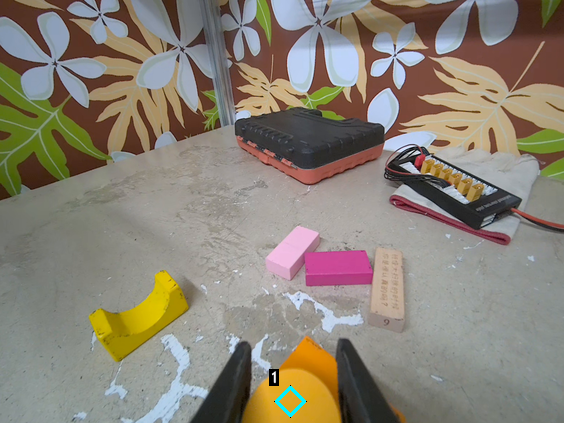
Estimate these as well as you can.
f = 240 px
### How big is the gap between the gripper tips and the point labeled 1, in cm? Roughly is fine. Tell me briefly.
Distance from the fingertips to the point labeled 1: 2 cm.

